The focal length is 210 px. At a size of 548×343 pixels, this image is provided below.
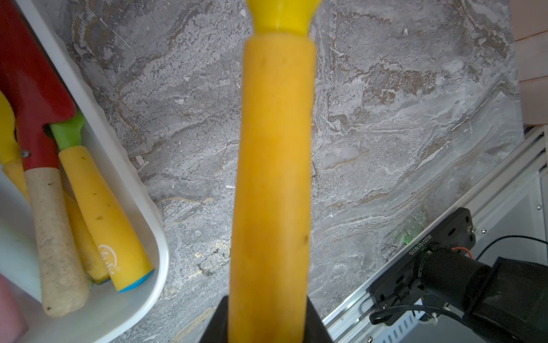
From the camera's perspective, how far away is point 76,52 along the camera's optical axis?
15.4 centimetres

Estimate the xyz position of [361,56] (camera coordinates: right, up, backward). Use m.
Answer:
(0.096, 0.118, -0.245)

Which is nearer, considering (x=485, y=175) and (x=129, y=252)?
(x=129, y=252)

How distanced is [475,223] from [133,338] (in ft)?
1.603

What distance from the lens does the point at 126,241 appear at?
140 mm

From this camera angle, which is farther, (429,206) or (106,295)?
(429,206)

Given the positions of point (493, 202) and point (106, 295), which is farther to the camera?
point (493, 202)

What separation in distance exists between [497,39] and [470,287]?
0.317 metres

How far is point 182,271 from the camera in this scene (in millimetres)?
199

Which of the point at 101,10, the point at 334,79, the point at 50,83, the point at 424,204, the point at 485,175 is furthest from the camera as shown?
the point at 485,175

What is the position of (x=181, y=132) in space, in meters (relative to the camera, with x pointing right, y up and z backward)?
(-0.082, 0.032, -0.186)

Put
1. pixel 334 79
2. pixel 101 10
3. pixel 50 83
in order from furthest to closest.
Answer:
pixel 334 79
pixel 101 10
pixel 50 83

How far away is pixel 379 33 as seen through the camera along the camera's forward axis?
25.0 centimetres

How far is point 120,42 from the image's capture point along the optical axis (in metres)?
0.163

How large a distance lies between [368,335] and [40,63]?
43.1cm

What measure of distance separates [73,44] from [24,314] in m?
0.184

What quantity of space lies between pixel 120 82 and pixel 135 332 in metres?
0.210

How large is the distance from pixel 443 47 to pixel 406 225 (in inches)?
8.61

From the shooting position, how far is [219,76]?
19.2 centimetres

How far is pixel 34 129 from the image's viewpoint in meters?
0.134

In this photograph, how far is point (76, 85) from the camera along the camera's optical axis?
11.1cm

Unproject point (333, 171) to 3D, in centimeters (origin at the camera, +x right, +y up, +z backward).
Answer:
(6.7, -0.1, -24.9)

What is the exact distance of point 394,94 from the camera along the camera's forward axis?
0.881 ft
